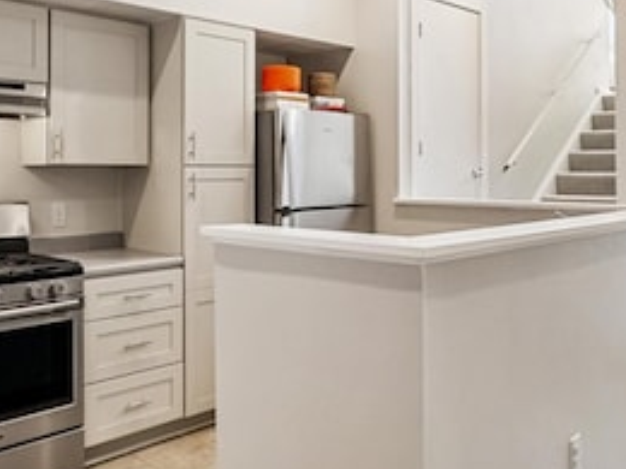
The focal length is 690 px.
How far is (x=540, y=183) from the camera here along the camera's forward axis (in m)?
5.68

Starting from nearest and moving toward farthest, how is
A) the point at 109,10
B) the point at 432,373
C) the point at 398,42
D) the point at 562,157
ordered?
the point at 432,373
the point at 109,10
the point at 398,42
the point at 562,157

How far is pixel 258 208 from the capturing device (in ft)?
13.1

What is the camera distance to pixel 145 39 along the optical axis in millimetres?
3688

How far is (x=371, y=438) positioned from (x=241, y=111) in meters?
2.47

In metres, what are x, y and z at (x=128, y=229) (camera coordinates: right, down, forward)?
(-1.03, -0.05, 3.97)

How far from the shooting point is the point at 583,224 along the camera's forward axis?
2135 millimetres

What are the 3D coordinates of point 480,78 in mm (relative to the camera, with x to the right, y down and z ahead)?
(1233, -1162, 4933)

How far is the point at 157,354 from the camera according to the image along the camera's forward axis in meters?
3.53

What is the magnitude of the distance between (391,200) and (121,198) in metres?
1.63

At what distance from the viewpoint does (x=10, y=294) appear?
295cm

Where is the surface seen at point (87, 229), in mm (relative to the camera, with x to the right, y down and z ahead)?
(-1233, -45, 3870)

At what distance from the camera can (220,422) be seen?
2170 mm

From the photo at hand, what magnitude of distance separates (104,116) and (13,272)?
978 mm

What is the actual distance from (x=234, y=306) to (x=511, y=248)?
0.81 m

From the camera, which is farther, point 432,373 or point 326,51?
point 326,51

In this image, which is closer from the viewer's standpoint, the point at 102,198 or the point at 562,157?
the point at 102,198

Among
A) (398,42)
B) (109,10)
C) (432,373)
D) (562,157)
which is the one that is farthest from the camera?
(562,157)

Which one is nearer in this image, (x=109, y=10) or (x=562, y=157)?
(x=109, y=10)

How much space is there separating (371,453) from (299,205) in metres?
2.36

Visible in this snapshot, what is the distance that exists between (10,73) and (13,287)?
100 centimetres

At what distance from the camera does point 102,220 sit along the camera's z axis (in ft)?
12.9

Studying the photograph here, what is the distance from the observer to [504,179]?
5298mm
